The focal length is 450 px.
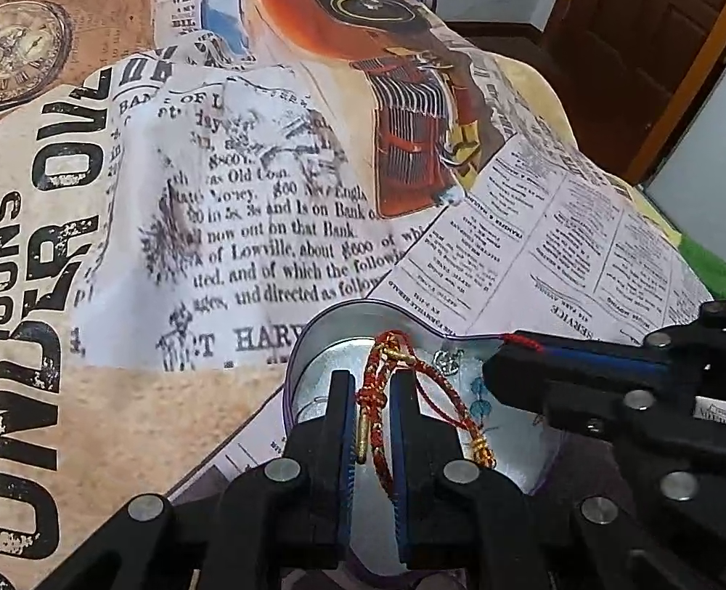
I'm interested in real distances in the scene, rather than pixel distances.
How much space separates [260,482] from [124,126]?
0.645ft

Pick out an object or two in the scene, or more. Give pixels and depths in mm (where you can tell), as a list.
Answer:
- newspaper-print cloth [12, 241]: 168 mm
- red thread bracelet [376, 420]
- heart-shaped tin [316, 341]: 162 mm

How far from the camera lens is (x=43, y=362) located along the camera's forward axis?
0.450 feet

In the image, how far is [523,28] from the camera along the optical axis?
1.788 metres

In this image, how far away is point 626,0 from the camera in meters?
1.288

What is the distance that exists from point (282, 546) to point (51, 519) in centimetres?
9.7

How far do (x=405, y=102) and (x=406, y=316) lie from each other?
172 mm

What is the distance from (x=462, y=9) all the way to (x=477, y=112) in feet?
5.420

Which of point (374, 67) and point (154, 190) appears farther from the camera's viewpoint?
point (374, 67)

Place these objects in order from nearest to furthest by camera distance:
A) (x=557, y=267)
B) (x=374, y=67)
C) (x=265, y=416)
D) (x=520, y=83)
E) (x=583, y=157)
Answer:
(x=265, y=416) → (x=557, y=267) → (x=583, y=157) → (x=374, y=67) → (x=520, y=83)

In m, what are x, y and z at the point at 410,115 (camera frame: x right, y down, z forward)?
(0.030, -0.115, 0.270)

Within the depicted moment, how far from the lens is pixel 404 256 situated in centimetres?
21.7

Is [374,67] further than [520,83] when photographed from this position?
No

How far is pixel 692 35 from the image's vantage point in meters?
1.113

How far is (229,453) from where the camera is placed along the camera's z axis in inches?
6.11

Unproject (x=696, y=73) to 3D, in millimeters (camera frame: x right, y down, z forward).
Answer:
(813, -530, 763)

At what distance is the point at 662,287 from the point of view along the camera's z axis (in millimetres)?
223

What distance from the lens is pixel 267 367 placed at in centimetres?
17.8
